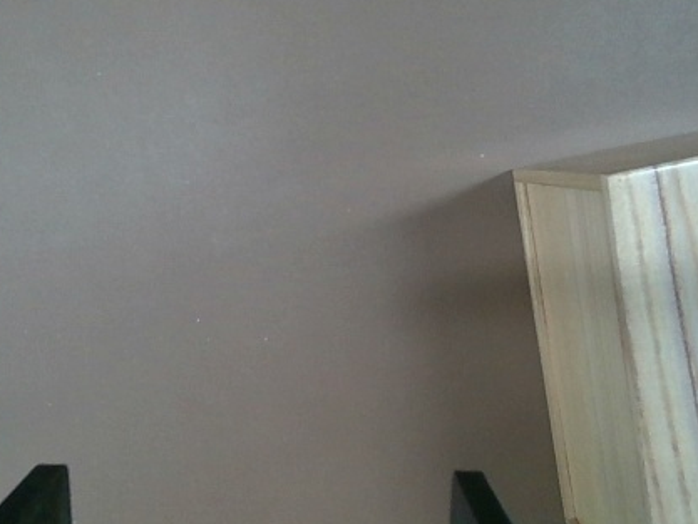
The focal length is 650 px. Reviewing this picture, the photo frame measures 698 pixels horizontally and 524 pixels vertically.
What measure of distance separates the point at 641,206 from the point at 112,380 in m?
0.485

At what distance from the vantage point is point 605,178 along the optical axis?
1.262 feet

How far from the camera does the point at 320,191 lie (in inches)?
23.29

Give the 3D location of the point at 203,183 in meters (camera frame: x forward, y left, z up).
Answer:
(0.588, 0.134, 0.072)

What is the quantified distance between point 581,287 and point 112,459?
46.7 centimetres

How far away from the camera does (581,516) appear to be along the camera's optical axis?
59.6 centimetres

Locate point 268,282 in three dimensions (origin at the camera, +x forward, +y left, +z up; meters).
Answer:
(0.604, 0.076, -0.019)

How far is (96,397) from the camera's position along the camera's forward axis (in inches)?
24.41

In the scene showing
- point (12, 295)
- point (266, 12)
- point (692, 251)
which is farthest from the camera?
point (12, 295)

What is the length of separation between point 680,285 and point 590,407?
5.77 inches

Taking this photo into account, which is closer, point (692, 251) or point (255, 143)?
point (692, 251)

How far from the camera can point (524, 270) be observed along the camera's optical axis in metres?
0.605

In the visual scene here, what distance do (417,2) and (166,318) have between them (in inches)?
14.42

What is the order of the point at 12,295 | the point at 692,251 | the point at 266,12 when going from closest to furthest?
the point at 692,251 < the point at 266,12 < the point at 12,295

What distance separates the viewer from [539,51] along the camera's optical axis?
1.887 ft

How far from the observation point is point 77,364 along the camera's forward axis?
614 mm

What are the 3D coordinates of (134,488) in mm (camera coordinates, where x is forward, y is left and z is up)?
(635, 216, -227)

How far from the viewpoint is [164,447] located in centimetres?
62.9

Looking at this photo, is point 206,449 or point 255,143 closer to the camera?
point 255,143

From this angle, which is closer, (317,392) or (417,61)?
(417,61)

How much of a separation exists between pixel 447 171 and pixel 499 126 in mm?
60

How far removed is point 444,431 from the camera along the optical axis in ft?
2.064

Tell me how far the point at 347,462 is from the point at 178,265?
0.252 metres
